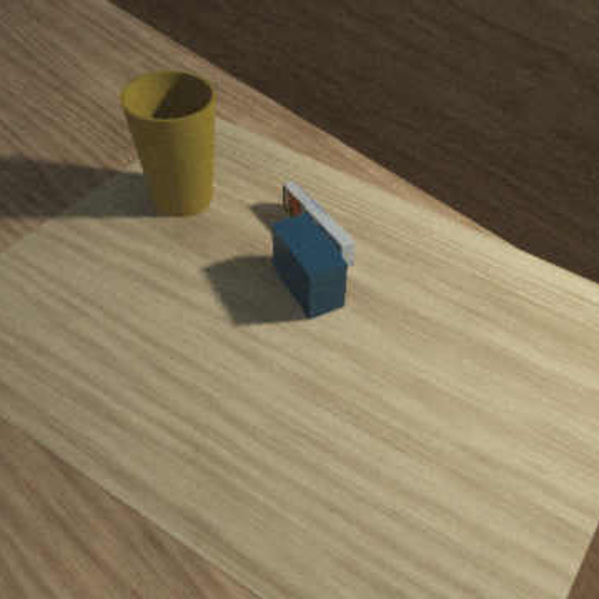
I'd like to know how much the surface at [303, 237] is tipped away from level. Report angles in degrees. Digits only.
0
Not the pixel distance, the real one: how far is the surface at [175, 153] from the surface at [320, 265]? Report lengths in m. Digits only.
0.161
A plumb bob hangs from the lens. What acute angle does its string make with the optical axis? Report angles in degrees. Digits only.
43
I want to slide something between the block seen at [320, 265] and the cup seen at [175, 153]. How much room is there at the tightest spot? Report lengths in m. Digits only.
0.093
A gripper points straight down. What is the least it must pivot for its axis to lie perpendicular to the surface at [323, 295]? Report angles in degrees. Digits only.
90
